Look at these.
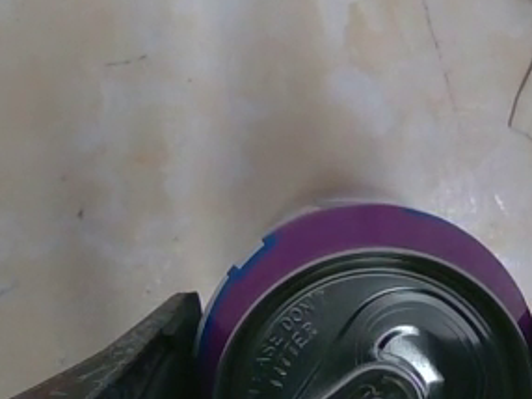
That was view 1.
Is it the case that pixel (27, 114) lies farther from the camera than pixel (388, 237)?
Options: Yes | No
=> Yes
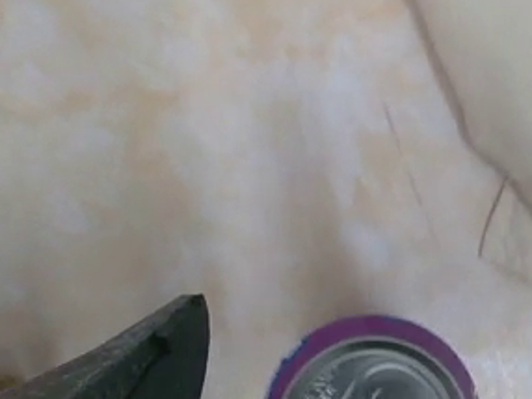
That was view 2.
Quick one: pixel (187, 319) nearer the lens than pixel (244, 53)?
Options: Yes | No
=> Yes
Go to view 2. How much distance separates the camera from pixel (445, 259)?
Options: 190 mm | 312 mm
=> 312 mm
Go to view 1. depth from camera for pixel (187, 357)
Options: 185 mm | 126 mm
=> 126 mm
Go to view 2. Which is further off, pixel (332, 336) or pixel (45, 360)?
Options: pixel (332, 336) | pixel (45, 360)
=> pixel (45, 360)
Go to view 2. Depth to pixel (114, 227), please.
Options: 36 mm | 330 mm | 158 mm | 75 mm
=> 330 mm
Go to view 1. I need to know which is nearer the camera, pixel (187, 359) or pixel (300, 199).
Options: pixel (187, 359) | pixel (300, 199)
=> pixel (187, 359)
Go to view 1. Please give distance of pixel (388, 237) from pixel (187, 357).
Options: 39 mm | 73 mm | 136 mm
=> 39 mm
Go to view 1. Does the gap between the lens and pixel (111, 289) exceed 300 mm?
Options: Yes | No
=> No
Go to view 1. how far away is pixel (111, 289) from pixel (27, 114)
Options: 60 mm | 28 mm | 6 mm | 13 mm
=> 60 mm
